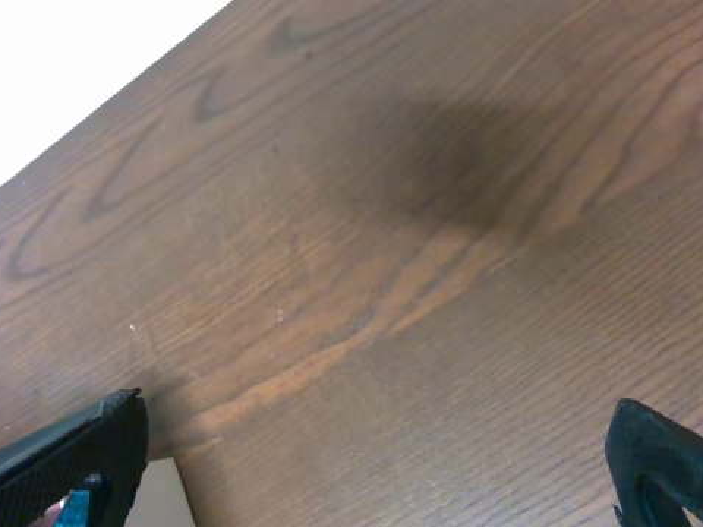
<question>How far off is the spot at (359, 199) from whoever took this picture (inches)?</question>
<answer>I'd estimate 13.5 inches.</answer>
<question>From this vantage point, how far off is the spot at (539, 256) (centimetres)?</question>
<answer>28.7 centimetres or so.</answer>
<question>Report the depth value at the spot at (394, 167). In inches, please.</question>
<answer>That's 13.4 inches.</answer>
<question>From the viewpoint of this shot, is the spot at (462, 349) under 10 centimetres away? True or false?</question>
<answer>false</answer>
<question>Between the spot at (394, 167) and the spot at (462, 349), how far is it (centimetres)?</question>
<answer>I get 13.6 centimetres.</answer>
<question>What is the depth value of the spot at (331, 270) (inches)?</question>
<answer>Depth: 13.3 inches.</answer>
